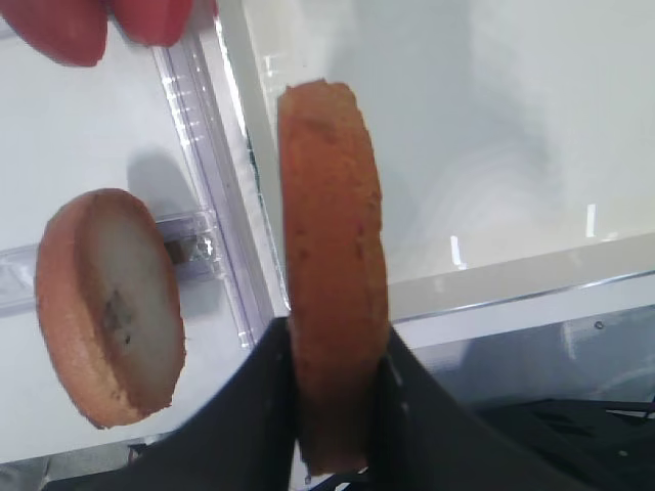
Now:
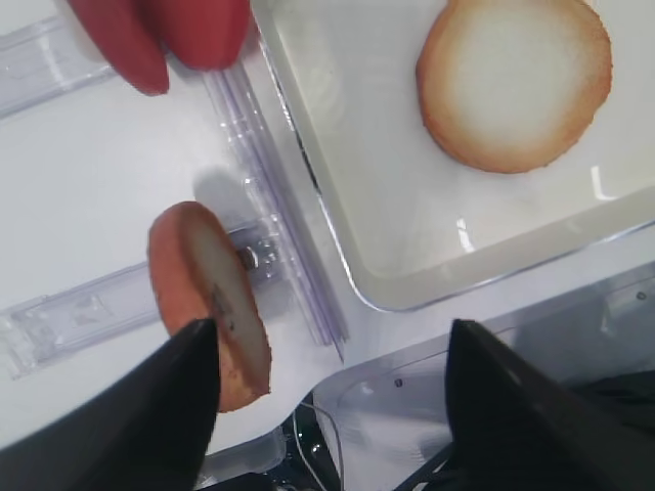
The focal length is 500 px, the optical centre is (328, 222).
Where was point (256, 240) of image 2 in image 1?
[189, 234]
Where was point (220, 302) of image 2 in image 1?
[117, 311]
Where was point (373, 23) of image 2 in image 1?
[350, 19]
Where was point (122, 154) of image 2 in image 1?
[53, 118]
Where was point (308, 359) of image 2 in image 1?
[232, 360]
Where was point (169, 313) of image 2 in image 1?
[48, 325]
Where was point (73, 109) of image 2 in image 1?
[3, 60]
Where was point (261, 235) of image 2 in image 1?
[196, 230]
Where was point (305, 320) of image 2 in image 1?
[234, 321]
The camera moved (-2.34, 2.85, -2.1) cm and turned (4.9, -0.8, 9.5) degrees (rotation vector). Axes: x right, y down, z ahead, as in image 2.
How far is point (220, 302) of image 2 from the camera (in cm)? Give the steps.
Same point in image 1: (117, 311)
Lens distortion: small
Corrected for the turn = (117, 311) rotated by (-4.9, 0.8, -9.5) degrees = (142, 389)
Parallax in y = 389 - 302 = 87 px
Pixels from centre = 389 - 222 = 167 px
Depth = (focal length * move down - pixels from centre * move ahead) / parallax = (500 * 2.85 - 167 * (-2.1)) / 87 = (1425 - (-350.7)) / 87 = 1775.7 / 87 = 20.4 cm
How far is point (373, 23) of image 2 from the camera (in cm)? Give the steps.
Same point in image 1: (350, 19)
Lens distortion: small
Corrected for the turn = (350, 19) rotated by (-4.9, 0.8, -9.5) degrees = (327, 66)
Parallax in x = 327 - 373 = -46 px
Pixels from centre = 327 - 328 = -1 px
Depth = (focal length * move right - pixels from centre * move ahead) / parallax = (500 * (-2.34) - (-1) * (-2.1)) / (-46) = (-1170 - 2.1) / (-46) = -1172.1 / (-46) = 25.5 cm
